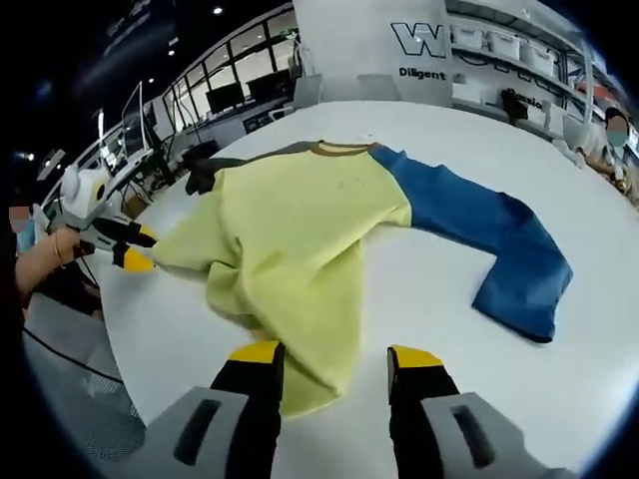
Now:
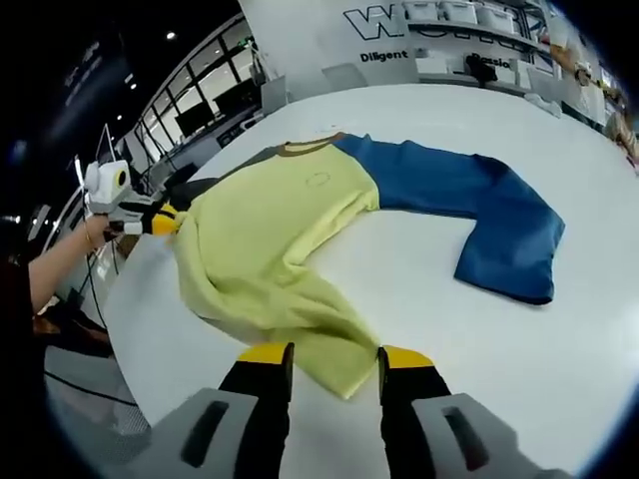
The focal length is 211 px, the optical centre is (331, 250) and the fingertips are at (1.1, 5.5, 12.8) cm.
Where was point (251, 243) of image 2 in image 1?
[276, 234]
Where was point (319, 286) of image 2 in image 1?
[344, 290]
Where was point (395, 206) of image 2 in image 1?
[426, 226]
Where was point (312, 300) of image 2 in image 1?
[330, 302]
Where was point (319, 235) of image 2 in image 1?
[347, 240]
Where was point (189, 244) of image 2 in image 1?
[208, 221]
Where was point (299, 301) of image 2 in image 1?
[316, 301]
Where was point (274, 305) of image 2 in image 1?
[289, 301]
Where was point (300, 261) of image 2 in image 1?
[325, 262]
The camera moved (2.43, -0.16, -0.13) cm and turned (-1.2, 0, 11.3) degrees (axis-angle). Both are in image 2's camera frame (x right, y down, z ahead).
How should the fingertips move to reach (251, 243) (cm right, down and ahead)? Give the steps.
Same point in image 1: (276, 234)
Lens distortion: too large to triangulate
Estimated depth ≈ 21.3 cm
Right of the camera ≈ -8.5 cm
Down from the camera ≈ -0.7 cm
From the fingertips = (right, down, depth) - fingertips = (-8.5, -0.7, 21.3) - (1.1, 5.5, 12.8) = (-9.6, -6.2, 8.5) cm
Between the fingers? no
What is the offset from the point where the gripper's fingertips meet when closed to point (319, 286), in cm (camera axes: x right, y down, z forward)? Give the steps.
Same point in image 1: (344, 290)
Lens distortion: small
Without the rotation = (344, 290) rotated by (1.2, 0, -11.3) degrees = (351, 282)
Shift in x = 351 - 319 = 32 px
Pixels from centre = 351 - 331 = 20 px
Depth = (focal length × move right - pixels from centre × move ahead) / shift = (211 × 2.43 - 20 × (-0.13)) / 32 = (512.73 - (-2.6)) / 32 = 515.33 / 32 = 16.1 cm
Right of the camera = (x - centre x) × depth / focal length = (319 - 331) × 16.1 / 211 = -0.9 cm
Down from the camera = (y - centre y) × depth / focal length = (286 - 250) × 16.1 / 211 = 2.7 cm
From the fingertips = (right, down, depth) - fingertips = (-0.9, 2.7, 16.1) - (1.1, 5.5, 12.8) = (-2.0, -2.8, 3.3) cm
Between the fingers? no
